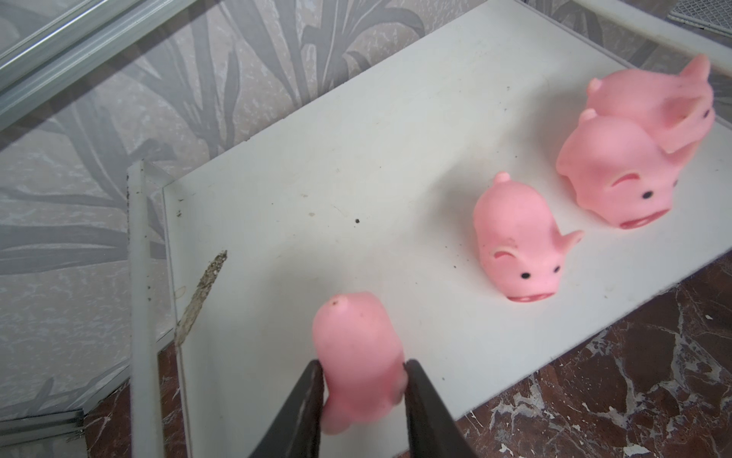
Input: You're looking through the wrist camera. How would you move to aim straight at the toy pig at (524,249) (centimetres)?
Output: right by 6.1 cm, up by 3.8 cm
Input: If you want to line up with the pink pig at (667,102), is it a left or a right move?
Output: right
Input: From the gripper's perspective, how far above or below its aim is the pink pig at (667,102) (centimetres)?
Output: up by 8.3 cm
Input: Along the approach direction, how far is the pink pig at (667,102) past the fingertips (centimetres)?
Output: roughly 5.5 cm
